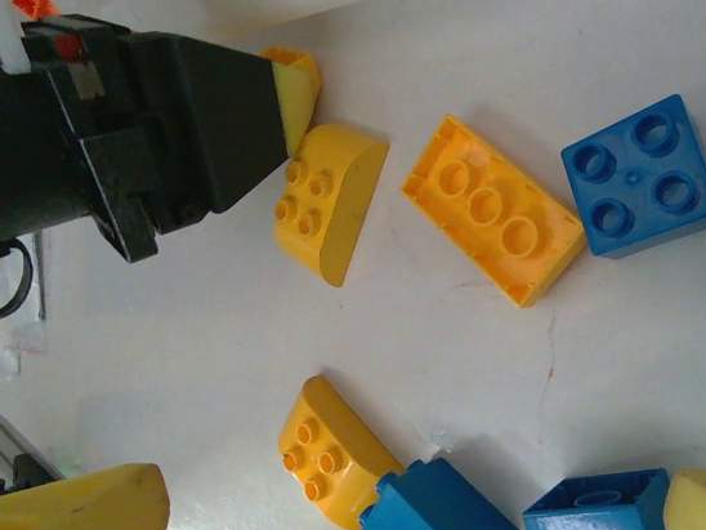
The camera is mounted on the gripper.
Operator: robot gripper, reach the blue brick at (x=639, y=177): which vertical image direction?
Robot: up
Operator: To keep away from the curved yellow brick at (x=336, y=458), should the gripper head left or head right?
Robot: right
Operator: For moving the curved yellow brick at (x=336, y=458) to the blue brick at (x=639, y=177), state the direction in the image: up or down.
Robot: up
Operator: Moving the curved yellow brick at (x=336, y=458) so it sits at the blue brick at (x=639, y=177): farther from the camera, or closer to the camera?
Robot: closer
